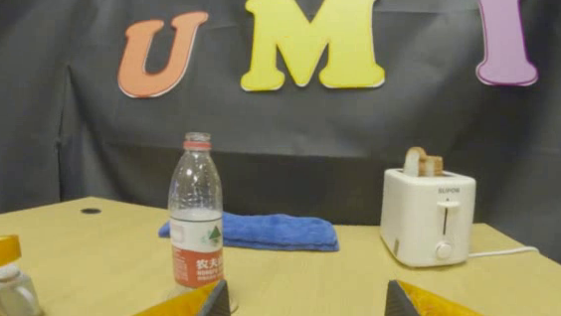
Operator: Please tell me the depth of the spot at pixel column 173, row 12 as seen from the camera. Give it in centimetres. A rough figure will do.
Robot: I'd estimate 87 centimeters.
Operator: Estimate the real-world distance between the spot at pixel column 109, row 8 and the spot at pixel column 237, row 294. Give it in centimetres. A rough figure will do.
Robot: Around 123 centimeters, point to point.
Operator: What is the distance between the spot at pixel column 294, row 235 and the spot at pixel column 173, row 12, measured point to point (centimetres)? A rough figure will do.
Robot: Somewhere around 83 centimeters.
